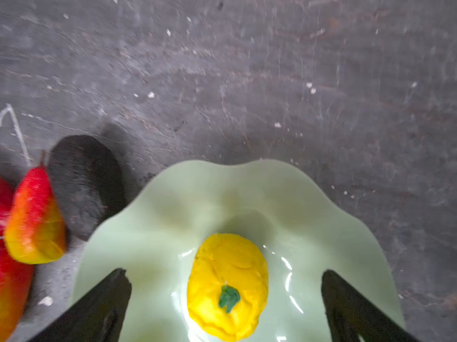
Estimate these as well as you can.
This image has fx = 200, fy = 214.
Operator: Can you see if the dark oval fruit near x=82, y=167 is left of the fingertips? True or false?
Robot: true
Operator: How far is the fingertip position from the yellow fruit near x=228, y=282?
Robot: 30 millimeters away.
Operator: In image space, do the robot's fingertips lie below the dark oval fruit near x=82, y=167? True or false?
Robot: True.
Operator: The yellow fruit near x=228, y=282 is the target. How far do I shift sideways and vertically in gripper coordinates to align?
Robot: Go 1 millimeter to the right and 26 millimeters down.
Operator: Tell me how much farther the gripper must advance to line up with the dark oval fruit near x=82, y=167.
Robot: Approximately 88 millimeters.
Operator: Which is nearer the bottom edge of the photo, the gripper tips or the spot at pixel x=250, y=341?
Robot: The spot at pixel x=250, y=341 is nearer the bottom of the photo than the gripper tips.
